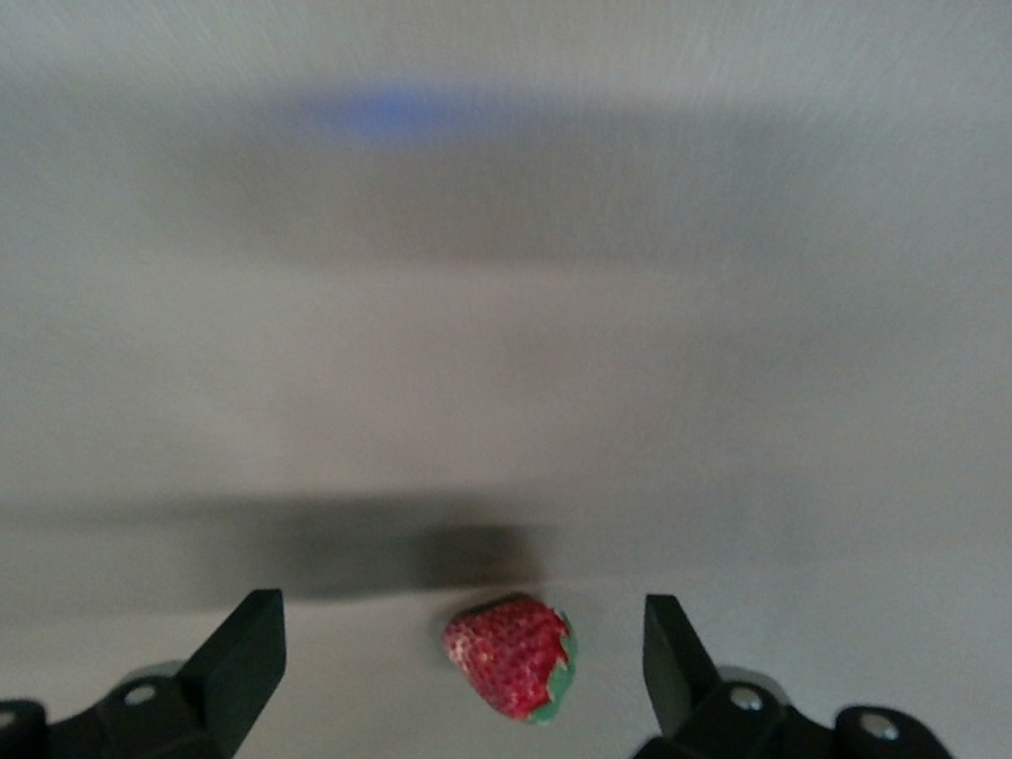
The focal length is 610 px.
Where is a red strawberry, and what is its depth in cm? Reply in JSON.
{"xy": [511, 644], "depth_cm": 16.5}
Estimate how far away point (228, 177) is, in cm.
12.2
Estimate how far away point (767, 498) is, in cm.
18.1
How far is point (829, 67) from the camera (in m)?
0.132
